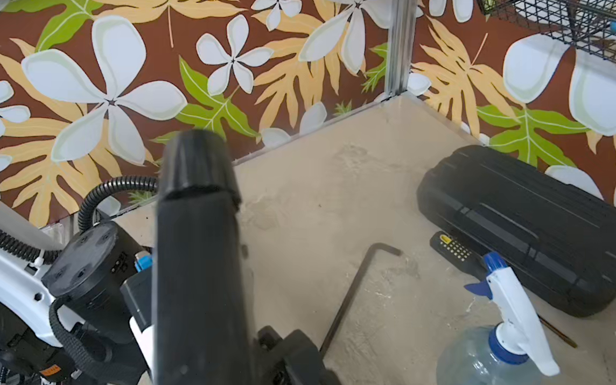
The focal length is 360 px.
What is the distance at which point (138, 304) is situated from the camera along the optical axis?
150mm

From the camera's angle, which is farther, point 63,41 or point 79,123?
point 79,123

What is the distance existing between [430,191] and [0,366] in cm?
69.1

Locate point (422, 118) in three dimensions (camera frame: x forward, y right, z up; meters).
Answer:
(0.793, 0.230, 0.144)

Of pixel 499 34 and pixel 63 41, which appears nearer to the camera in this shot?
pixel 63 41

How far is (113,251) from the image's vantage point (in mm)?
202

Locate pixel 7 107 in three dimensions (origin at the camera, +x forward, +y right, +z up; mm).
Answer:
(510, -477, 126)

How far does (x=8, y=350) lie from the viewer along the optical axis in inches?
14.10

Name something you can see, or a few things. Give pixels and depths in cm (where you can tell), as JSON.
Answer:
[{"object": "black nozzle", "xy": [200, 282]}, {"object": "black case", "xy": [535, 226], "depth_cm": 51.1}, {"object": "clear bluish bottle", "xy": [486, 384]}]

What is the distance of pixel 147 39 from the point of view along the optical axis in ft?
1.847

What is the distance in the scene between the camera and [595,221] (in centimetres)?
51.1

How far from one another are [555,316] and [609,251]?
0.308 ft

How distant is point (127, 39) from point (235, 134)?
28.2 centimetres

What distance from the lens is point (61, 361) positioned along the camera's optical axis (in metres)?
0.434

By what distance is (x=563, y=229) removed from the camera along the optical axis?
506 mm

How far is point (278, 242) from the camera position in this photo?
0.608m

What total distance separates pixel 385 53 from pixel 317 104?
7.20 inches

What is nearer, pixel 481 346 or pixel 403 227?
pixel 481 346
